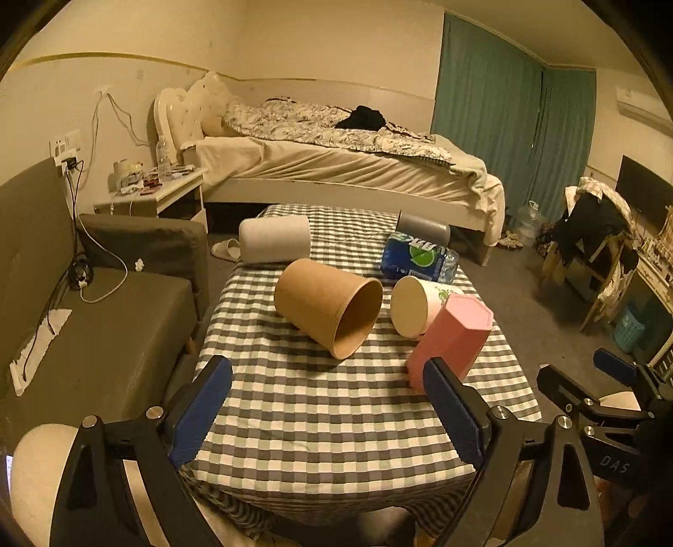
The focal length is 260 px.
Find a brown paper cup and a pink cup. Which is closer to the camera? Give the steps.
Brown paper cup: at (332, 304), depth ≈ 22.3 cm
Pink cup: at (459, 331), depth ≈ 19.0 cm
Comparison: 19.0 < 22.3
Closer to the camera: pink cup
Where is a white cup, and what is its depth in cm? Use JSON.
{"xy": [417, 301], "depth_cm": 27.3}
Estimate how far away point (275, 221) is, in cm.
36.2
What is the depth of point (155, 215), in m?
0.81
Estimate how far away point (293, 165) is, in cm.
122.6
